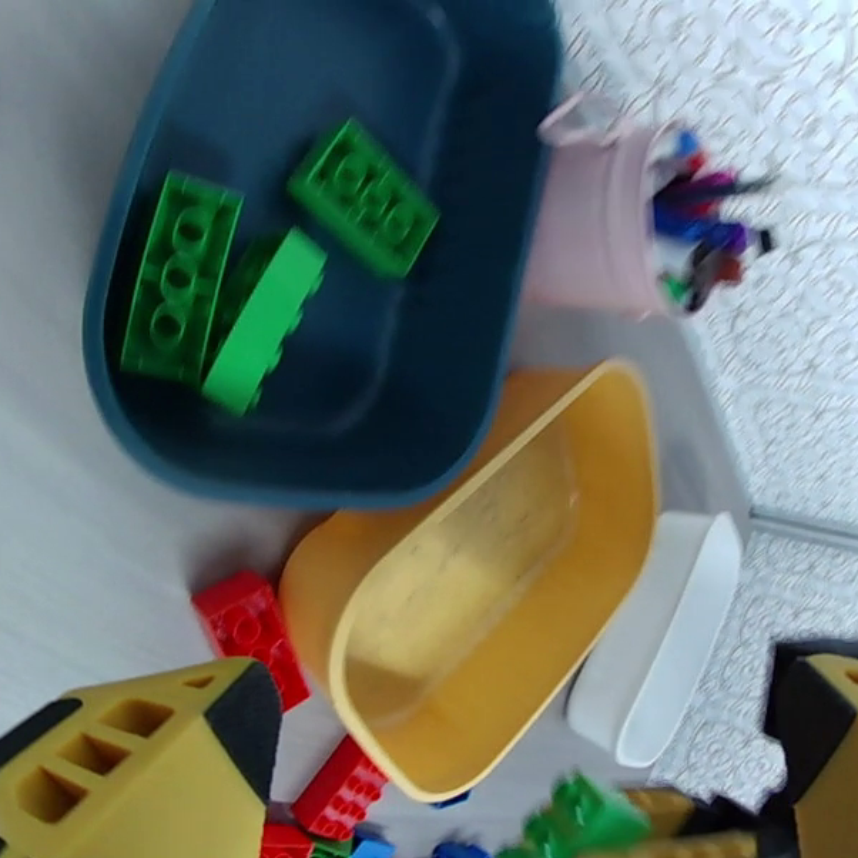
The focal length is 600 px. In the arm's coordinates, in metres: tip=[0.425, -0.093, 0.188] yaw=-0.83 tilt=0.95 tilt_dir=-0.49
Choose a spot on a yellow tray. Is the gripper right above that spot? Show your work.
Yellow tray: pixel (492, 570)
Going straight down, the gripper lands at: (144, 490)
Error right in the image ≈ 0.199 m
Error up in the image ≈ -0.098 m
Image right, in the arm's axes = (cos(yaw), sin(yaw)) = (cos(-0.83), sin(-0.83)) = (0.675, -0.738)
Image up, in the arm's axes = (-sin(yaw), cos(yaw)) = (0.738, 0.675)
Move = error right · image right + error up · image up = 0.199 · (0.675, -0.738) + (-0.098) · (0.738, 0.675) = (0.062, -0.213) m
New position = tip + move = (0.425, -0.093) + (0.062, -0.213) = (0.487, -0.306) m
Length of the move = √(0.062² + (-0.213)²) = 0.222 m
Lined up (within 0.02 m)? 0.222 ≥ 0.02, so no
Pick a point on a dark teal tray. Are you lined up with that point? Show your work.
Dark teal tray: pixel (349, 357)
Going straight down, the gripper lands at: (144, 490)
Error right in the image ≈ 0.099 m
Error up in the image ≈ 0.041 m
Image right, in the arm's axes = (cos(yaw), sin(yaw)) = (cos(-0.83), sin(-0.83)) = (0.675, -0.738)
Image up, in the arm's axes = (-sin(yaw), cos(yaw)) = (0.738, 0.675)
Move = error right · image right + error up · image up = 0.099 · (0.675, -0.738) + 0.041 · (0.738, 0.675) = (0.097, -0.045) m
New position = tip + move = (0.425, -0.093) + (0.097, -0.045) = (0.522, -0.138) m
Length of the move = √(0.097² + (-0.045)²) = 0.107 m
Lined up (within 0.02 m)? 0.107 ≥ 0.02, so no
